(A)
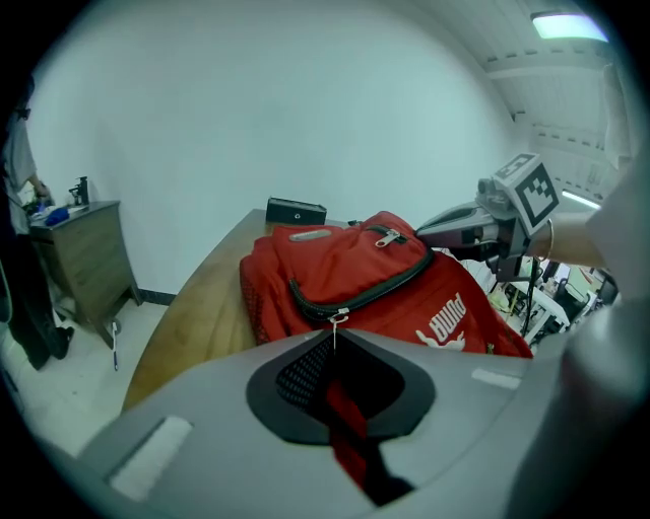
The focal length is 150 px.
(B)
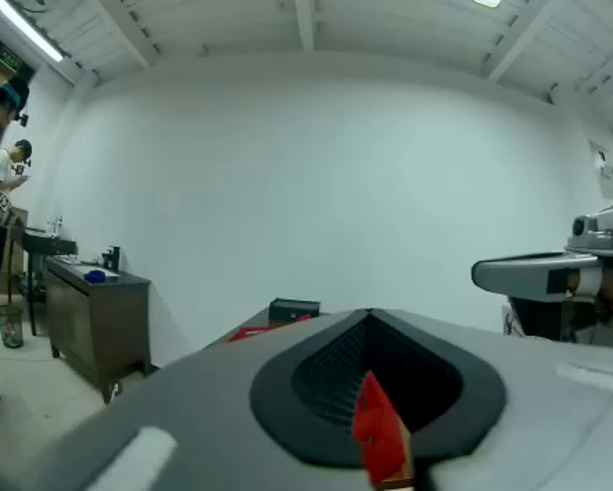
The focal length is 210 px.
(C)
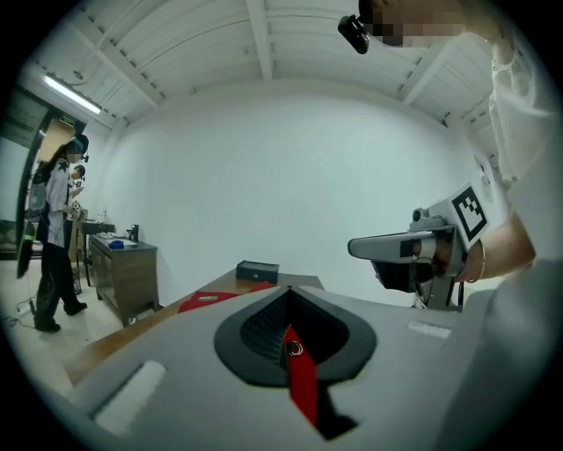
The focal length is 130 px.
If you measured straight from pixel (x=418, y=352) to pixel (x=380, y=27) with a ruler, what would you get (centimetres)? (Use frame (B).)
Roughly 207.3 cm in a straight line.
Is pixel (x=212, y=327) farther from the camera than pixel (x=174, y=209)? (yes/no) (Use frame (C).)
No
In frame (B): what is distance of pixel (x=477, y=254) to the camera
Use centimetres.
Looks like 103.5 cm.
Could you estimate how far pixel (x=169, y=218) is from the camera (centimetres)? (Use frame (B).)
Close to 139.7 cm.
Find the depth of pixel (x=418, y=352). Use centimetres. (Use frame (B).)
I'd estimate 7.4 cm.
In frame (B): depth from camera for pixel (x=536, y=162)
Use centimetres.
It's roughly 94.2 cm from the lens.
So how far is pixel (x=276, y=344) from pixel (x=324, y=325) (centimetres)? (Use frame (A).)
Estimated: 5.2 cm.
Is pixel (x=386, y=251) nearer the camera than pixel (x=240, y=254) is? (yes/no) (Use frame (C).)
Yes
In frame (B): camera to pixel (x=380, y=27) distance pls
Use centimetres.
Its depth is about 105.0 cm.
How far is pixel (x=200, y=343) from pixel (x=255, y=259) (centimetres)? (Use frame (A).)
11.7 cm
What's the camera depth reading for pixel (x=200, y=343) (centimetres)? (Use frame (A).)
I'd say 11.7 cm.
